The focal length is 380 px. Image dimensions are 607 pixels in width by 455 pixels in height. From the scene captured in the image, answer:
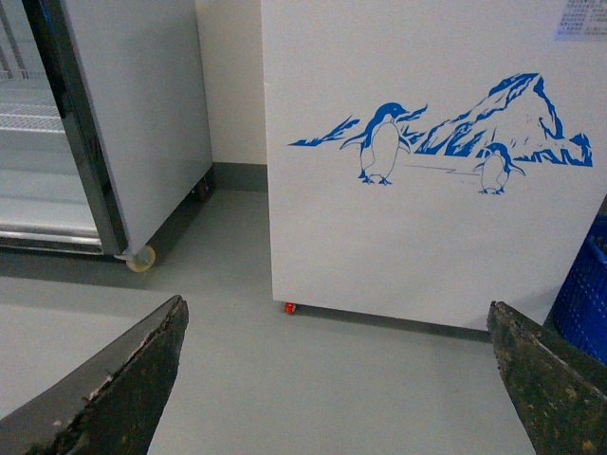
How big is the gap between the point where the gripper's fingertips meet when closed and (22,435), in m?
0.07

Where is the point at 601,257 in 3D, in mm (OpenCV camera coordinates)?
(500, 41, 628)

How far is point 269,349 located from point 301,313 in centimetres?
10.8

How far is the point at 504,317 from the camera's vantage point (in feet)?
0.30

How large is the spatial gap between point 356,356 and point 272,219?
33.9cm

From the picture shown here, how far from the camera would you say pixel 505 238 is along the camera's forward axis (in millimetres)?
581

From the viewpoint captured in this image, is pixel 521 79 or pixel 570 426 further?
pixel 521 79

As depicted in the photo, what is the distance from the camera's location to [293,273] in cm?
68.5

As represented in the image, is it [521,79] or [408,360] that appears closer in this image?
[521,79]

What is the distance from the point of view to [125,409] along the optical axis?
72mm

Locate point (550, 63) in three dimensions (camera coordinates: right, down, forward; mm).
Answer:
(306, -210, 463)

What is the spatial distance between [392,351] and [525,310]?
257 mm

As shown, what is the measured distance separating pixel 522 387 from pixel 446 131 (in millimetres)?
498

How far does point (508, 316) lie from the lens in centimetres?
9.1

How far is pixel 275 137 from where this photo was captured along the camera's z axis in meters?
0.58

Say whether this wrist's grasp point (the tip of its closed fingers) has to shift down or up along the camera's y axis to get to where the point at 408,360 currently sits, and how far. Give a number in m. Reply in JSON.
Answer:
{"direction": "down", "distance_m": 0.237}

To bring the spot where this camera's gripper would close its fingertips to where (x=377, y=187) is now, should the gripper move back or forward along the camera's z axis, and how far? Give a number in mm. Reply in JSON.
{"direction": "forward", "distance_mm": 486}

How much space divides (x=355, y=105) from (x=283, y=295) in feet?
1.16

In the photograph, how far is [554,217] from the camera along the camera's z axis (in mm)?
551

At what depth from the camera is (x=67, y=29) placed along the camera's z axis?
1.910ft

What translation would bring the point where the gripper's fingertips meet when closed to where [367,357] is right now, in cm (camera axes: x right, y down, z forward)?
(12.1, 23.3, 66.5)

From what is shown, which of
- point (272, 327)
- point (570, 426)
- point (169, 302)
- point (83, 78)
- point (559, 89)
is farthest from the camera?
point (272, 327)

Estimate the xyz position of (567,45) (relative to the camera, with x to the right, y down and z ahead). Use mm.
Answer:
(318, -226, 452)

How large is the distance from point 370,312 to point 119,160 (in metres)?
0.56

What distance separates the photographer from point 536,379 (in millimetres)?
81

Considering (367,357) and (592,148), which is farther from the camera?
(367,357)

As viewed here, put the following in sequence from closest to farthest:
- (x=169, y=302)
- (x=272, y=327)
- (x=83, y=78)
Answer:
(x=169, y=302), (x=83, y=78), (x=272, y=327)
